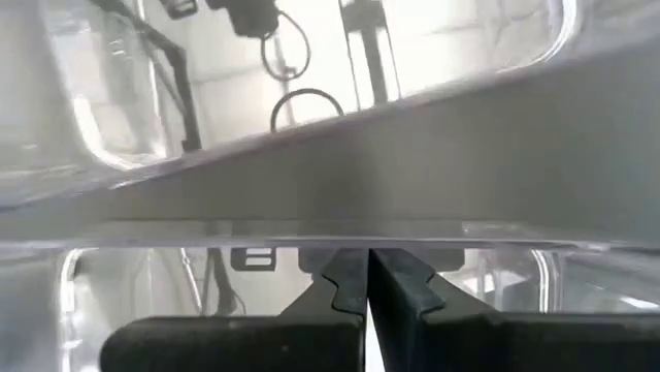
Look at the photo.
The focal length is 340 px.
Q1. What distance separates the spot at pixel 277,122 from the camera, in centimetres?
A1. about 15.0 cm

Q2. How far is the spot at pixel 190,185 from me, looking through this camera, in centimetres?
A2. about 14.8 cm

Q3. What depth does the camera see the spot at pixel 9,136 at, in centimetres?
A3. about 14.6 cm

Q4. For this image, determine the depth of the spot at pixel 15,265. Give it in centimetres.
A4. about 15.0 cm

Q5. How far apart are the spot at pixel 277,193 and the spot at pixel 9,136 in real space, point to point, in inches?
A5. about 4.8 in

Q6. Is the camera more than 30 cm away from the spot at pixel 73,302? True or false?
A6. false

